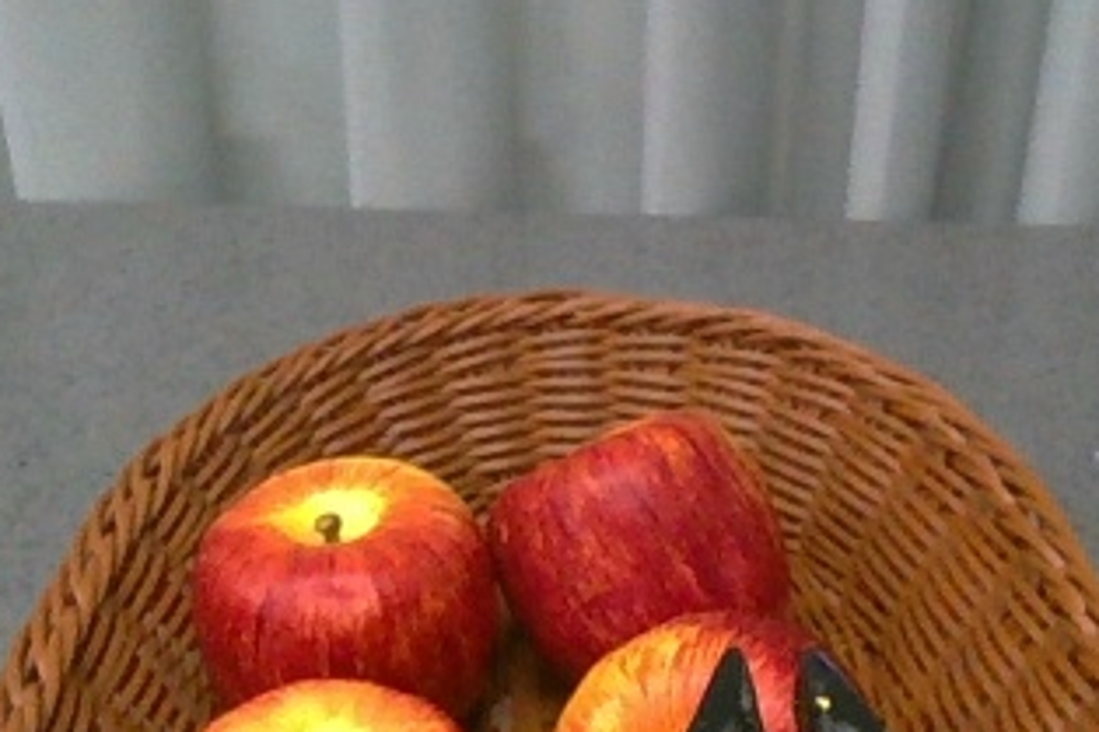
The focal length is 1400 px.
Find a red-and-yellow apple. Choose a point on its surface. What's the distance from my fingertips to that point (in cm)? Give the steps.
Where the fingertips would meet: at (741, 673), depth ≈ 10.2 cm
Red-and-yellow apple: at (638, 530), depth ≈ 32.4 cm
Forward = object depth − fingertip depth = 32.4 − 10.2 = 22.2 cm
Right of the fingertips ≈ -0.4 cm
Down from the fingertips ≈ 1.4 cm
Straight-line distance = √(forward² + right² + down²) = √(22.2² + (-0.4)² + 1.4²) = 22.2 cm
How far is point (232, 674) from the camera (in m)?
0.312
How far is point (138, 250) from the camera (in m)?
0.627
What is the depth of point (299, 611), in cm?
30.4
